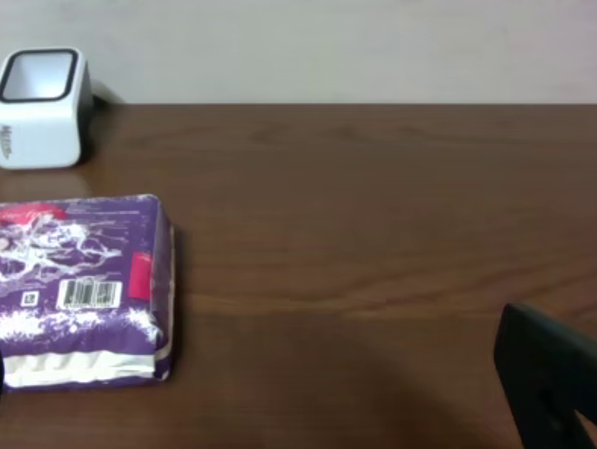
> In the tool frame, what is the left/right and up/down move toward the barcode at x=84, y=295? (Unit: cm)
8.0 cm left / 8.8 cm down
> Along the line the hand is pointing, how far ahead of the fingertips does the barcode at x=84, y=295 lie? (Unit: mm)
134 mm
